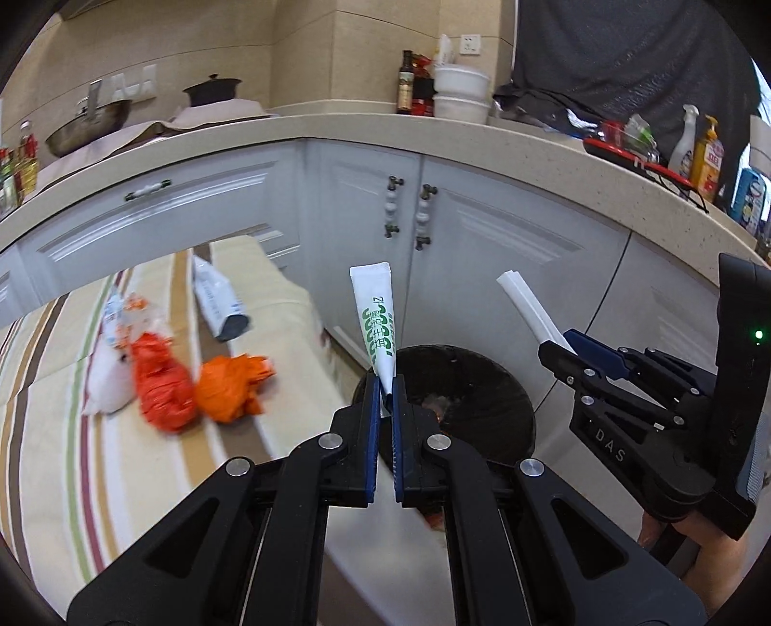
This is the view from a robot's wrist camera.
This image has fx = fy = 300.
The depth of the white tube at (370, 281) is 6.6 inches.
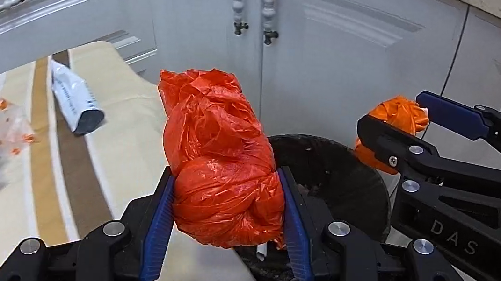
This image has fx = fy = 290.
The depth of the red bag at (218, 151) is 4.2 inches.
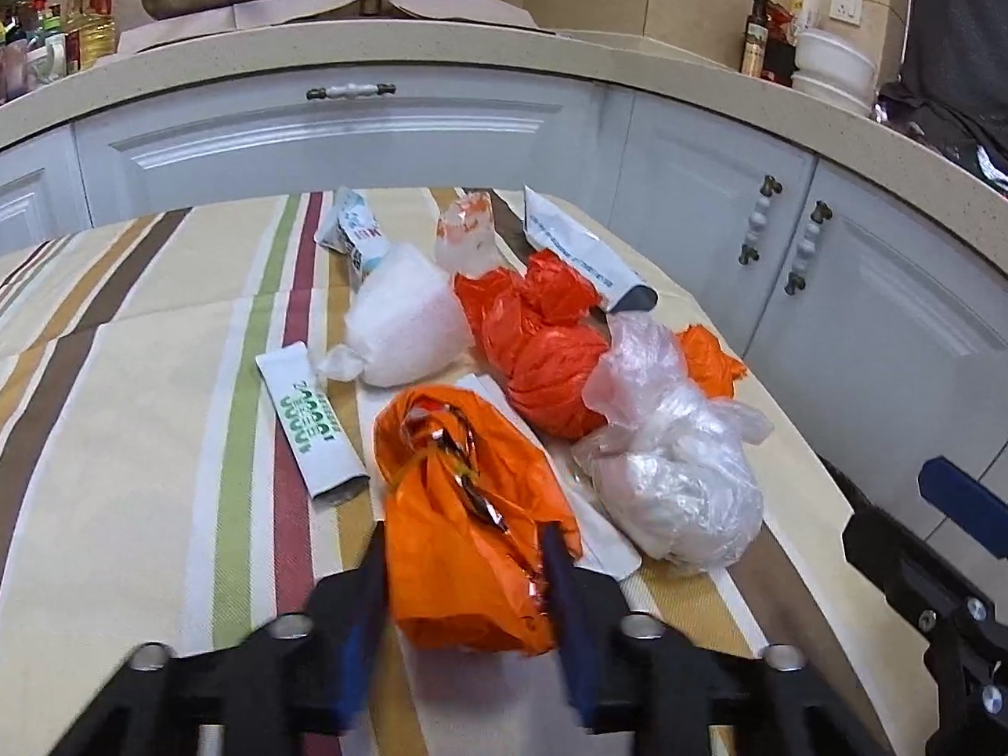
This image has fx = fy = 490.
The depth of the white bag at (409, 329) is 7.1 inches.
